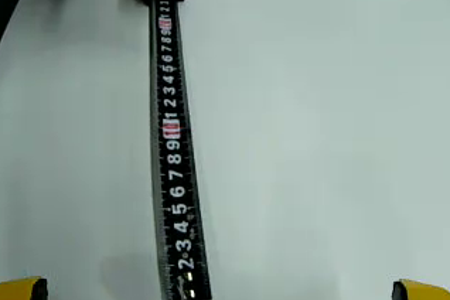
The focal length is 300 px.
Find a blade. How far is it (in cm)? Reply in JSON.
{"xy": [176, 159], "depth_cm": 16.9}
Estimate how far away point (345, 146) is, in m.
0.18
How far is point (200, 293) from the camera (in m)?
0.13
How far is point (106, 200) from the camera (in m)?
0.16
